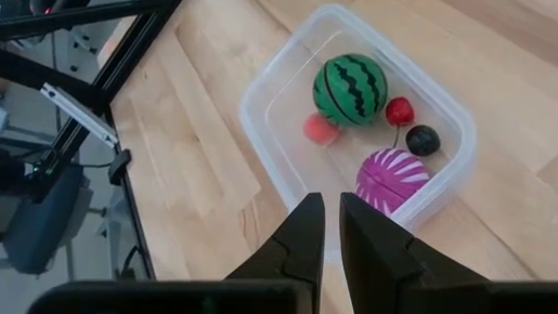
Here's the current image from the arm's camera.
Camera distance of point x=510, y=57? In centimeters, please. Somewhere near 25.3 cm.
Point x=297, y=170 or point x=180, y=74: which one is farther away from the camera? Point x=180, y=74 lies farther out.
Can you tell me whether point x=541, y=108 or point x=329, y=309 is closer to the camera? The nearer one is point x=541, y=108.
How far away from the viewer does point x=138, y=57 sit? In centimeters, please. Somewhere near 65.8 cm.
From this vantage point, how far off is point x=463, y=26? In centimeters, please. It's roughly 28.3 cm from the lens.
